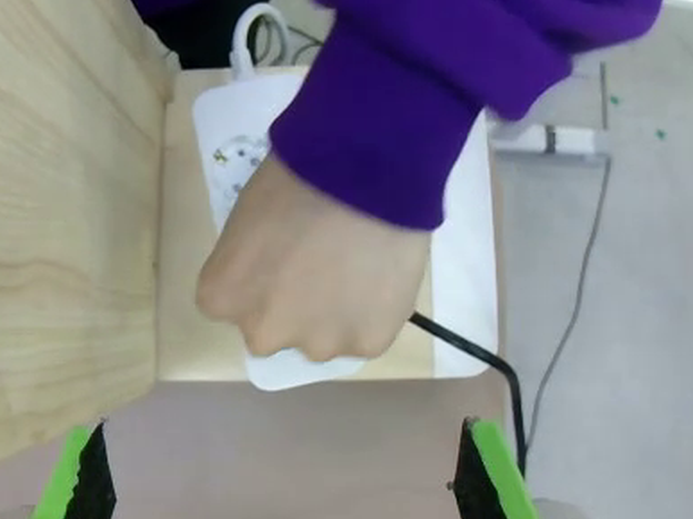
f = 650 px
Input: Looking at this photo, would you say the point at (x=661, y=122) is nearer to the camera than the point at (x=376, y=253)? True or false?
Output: False
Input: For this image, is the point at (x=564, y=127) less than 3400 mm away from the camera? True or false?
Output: True
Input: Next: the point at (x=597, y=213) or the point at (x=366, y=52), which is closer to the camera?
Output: The point at (x=366, y=52) is closer to the camera.
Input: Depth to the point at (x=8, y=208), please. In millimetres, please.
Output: Maybe 173 mm.
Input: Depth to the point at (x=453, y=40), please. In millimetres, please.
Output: 213 mm or so.
